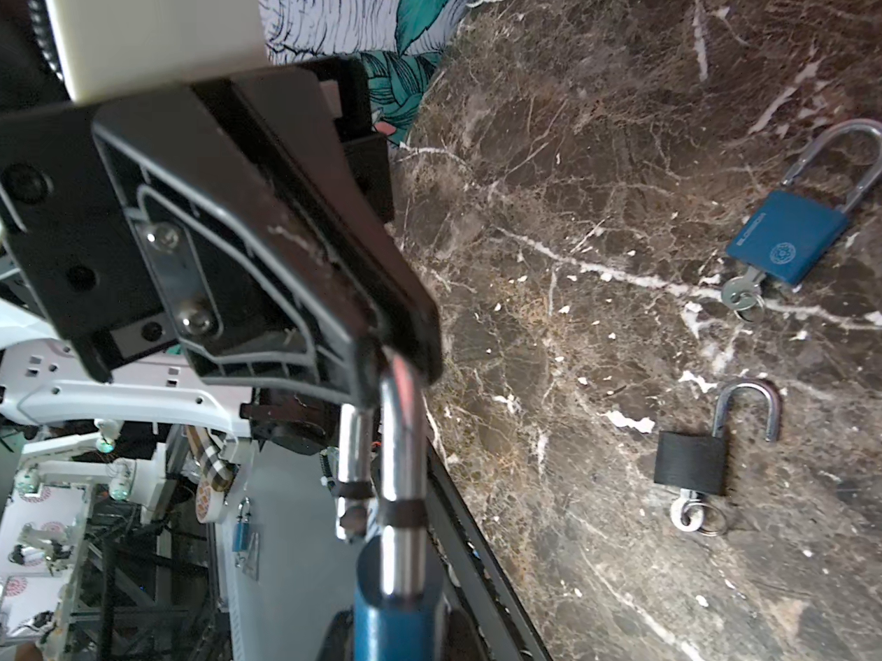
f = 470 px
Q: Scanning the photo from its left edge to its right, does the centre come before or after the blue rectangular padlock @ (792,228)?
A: before
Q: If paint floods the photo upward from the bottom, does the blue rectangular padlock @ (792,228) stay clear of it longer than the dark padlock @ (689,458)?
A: yes
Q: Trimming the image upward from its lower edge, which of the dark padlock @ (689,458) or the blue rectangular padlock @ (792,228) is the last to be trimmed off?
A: the blue rectangular padlock
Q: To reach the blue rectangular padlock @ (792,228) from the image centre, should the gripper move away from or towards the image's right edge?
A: towards
